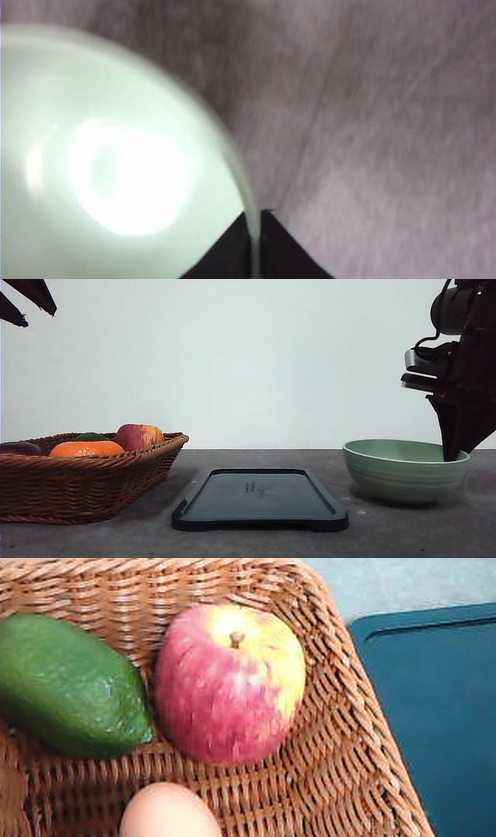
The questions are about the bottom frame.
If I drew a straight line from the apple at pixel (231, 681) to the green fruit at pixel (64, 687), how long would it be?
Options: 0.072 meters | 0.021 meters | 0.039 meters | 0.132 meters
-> 0.072 meters
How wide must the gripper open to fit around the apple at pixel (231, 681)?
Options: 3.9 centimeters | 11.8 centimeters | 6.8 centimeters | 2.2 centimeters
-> 6.8 centimeters
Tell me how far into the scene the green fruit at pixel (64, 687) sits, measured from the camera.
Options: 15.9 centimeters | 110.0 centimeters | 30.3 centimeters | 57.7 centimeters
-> 30.3 centimeters
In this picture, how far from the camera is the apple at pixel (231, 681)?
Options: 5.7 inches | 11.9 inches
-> 11.9 inches
